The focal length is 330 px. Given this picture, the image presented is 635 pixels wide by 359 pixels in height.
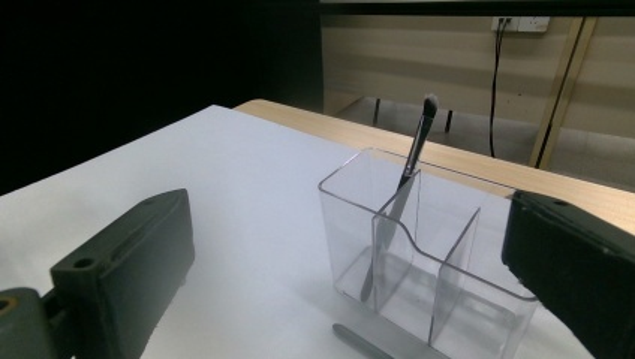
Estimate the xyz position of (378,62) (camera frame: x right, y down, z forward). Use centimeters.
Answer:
(29.6, -56.4, 156.8)

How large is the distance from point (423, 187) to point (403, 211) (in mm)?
23

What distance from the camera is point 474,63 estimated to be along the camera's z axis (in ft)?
4.278

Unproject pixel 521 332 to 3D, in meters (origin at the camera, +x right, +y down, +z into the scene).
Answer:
(0.101, 0.076, 0.159)

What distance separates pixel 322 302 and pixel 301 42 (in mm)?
1197

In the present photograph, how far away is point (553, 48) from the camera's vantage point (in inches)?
44.32

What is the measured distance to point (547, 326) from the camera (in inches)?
8.52

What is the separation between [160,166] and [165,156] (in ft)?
0.097

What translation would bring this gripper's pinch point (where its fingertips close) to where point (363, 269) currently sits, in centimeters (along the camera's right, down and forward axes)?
(2.3, 5.6, 10.9)

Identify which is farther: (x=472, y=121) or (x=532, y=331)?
(x=472, y=121)

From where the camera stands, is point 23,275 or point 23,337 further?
point 23,275

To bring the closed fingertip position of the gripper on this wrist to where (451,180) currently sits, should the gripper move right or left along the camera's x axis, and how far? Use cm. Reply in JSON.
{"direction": "right", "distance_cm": 7.8}

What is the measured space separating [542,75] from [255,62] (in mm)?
1049

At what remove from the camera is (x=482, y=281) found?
15.5cm

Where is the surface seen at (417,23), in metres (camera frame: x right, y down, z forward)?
(0.422, -0.655, 1.363)

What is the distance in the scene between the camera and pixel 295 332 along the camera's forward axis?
234mm

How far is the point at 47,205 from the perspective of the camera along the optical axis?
16.14 inches

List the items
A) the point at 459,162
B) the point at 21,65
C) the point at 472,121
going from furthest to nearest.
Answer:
the point at 472,121 → the point at 21,65 → the point at 459,162

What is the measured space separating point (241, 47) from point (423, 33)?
77.2cm

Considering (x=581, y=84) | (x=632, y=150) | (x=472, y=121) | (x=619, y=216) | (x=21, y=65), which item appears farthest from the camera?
(x=472, y=121)

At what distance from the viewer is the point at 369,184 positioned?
0.244 meters

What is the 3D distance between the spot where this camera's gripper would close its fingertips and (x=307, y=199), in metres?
0.250

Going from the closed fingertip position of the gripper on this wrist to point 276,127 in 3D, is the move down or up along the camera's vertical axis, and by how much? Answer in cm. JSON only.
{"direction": "up", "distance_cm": 8.8}

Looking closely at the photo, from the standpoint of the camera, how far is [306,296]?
259mm

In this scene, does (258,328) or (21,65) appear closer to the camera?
(258,328)

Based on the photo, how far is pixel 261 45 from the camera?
1.151 metres

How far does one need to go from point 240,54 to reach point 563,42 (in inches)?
43.40
